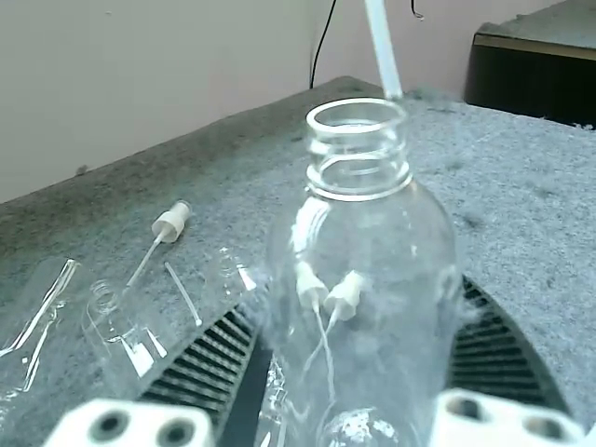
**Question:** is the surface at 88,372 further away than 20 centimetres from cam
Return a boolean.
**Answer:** true

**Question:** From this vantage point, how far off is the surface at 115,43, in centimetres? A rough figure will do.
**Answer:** around 45 centimetres

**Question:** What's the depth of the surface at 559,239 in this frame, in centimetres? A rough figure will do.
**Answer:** around 35 centimetres

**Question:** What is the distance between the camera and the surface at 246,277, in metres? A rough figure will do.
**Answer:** around 0.32 metres

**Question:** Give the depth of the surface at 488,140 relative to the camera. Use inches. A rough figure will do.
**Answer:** around 20 inches

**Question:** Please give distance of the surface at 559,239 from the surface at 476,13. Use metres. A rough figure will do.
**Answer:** around 0.92 metres

